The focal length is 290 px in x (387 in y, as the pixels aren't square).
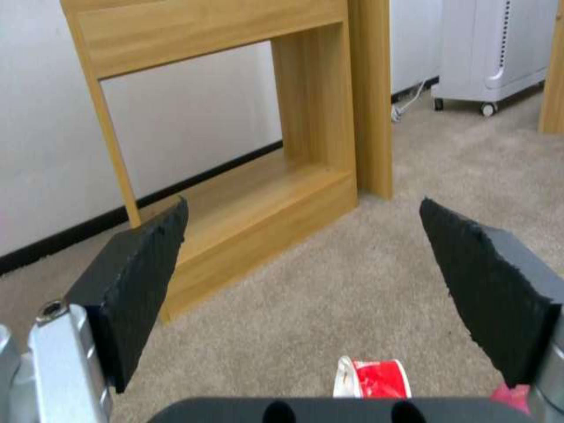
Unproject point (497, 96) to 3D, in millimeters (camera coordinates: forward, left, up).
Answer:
(1224, -927, 366)

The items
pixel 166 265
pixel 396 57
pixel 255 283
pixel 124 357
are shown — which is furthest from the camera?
pixel 396 57

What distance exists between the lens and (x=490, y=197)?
766 millimetres

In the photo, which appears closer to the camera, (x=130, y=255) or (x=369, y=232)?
(x=130, y=255)

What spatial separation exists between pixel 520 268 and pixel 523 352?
1.6 cm

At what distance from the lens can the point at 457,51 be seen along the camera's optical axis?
4.297ft

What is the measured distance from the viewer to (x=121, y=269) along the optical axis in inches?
2.98

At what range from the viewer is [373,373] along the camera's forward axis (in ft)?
1.358

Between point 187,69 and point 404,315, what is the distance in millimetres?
1012

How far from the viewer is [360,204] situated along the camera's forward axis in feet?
2.864

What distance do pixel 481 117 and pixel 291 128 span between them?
89.5 centimetres

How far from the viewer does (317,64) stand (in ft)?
2.695

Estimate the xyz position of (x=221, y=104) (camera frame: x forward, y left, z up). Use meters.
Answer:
(1.216, 0.262, 0.333)

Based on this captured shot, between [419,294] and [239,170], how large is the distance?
671 mm

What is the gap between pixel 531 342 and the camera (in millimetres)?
72

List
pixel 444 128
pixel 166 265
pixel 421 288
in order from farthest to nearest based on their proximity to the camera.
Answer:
pixel 444 128
pixel 421 288
pixel 166 265

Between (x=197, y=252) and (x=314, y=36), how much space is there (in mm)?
542

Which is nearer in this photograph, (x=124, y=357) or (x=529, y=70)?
(x=124, y=357)

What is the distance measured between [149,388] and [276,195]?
45.3cm

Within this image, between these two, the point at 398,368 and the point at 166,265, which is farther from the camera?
the point at 398,368

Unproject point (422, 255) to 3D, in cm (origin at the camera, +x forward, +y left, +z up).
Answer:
(63.8, -31.4, -7.8)

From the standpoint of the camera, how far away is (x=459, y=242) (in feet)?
0.323

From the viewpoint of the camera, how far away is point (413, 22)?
1.702 meters
